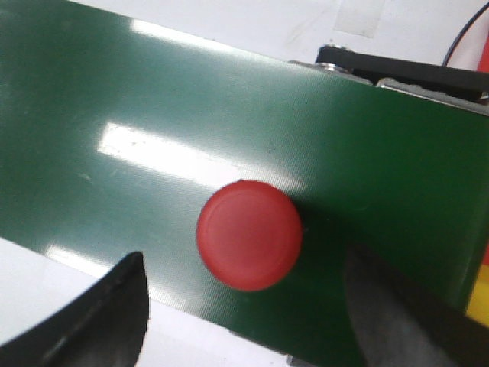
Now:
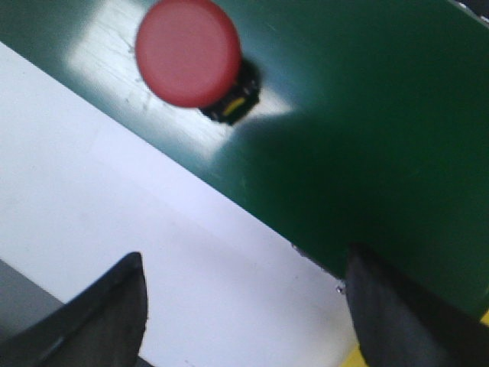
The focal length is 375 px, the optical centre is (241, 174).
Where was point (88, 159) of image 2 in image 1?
[46, 291]
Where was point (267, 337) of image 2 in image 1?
out of view
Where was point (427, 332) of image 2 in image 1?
on the gripper
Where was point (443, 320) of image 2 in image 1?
on the gripper
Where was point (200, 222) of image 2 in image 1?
[165, 328]
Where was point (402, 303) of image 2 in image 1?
on the gripper
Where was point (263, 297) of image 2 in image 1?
out of view
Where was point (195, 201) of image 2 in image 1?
[155, 308]
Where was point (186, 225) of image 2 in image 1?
[152, 335]
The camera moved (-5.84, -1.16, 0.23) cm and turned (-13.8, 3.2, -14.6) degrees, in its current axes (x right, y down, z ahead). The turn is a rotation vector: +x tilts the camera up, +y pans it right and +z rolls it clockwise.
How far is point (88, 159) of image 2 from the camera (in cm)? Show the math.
Match in image 1: (46, 291)
Lens distortion: small
Without the rotation = (46, 291) rotated by (13.8, -3.2, 14.6) degrees = (13, 145)
Parallax in x = 13 - 88 = -75 px
Pixels from centre = 13 - 241 = -228 px
Depth = (focal length * move right - pixels from centre * move ahead) / parallax = (375 * (-5.84) - (-228) * 0.23) / (-75) = (-2190 - (-52.44)) / (-75) = -2137.56 / (-75) = 28.5 cm
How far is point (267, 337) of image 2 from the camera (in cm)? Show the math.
Match in image 1: out of view, so can't triangulate
Estimated depth ~ 29.5 cm
